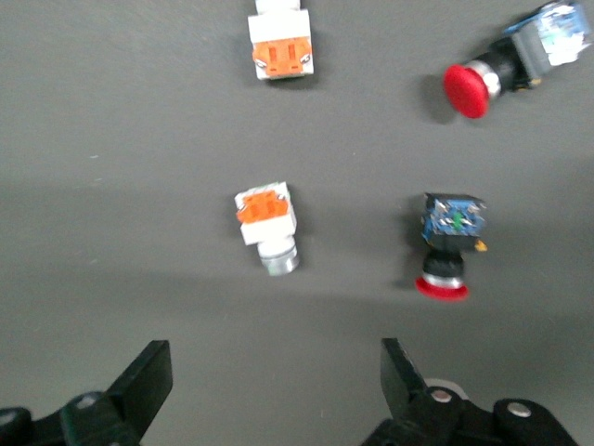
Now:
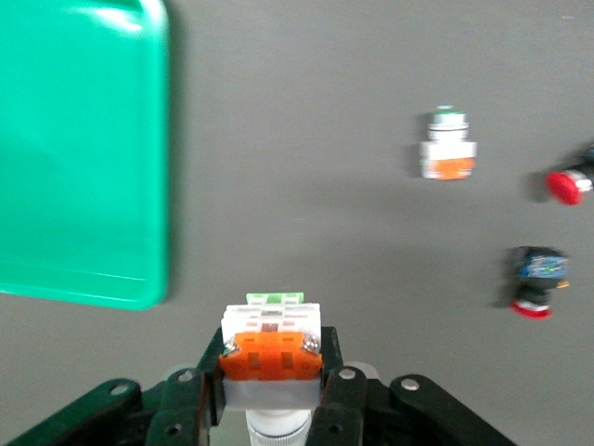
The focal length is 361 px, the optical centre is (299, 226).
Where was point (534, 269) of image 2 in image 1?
[440, 222]
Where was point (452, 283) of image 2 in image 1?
[332, 252]
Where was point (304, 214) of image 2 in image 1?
[102, 148]
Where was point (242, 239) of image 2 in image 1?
[21, 188]
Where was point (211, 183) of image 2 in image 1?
out of view
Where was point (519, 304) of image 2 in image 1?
[428, 280]
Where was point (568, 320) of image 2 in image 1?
[507, 306]
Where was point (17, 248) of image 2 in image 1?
out of view
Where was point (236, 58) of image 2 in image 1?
out of view
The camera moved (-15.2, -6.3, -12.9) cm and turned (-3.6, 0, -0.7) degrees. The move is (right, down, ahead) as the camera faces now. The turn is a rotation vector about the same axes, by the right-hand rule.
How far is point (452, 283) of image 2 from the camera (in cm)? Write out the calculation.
Match in image 1: (332, 252)
Lens distortion: small
Corrected for the turn = (332, 252) rotated by (3.6, 0, 0.7) degrees = (332, 230)
Shift in x = 332 - 452 = -120 px
Pixels from centre = 332 - 299 = 33 px
Depth = (focal length * move right - pixels from centre * move ahead) / shift = (361 * (-15.2) - 33 * (-12.9)) / (-120) = (-5487.2 - (-425.7)) / (-120) = -5061.5 / (-120) = 42.2 cm
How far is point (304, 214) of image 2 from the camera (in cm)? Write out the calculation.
Match in image 1: (102, 148)
Lens distortion: small
Corrected for the turn = (102, 148) rotated by (3.6, 0, 0.7) degrees = (100, 121)
Shift in x = 100 - 304 = -204 px
Pixels from centre = 100 - 299 = -199 px
Depth = (focal length * move right - pixels from centre * move ahead) / shift = (361 * (-15.2) - (-199) * (-12.9)) / (-204) = (-5487.2 - 2567.1) / (-204) = -8054.3 / (-204) = 39.5 cm
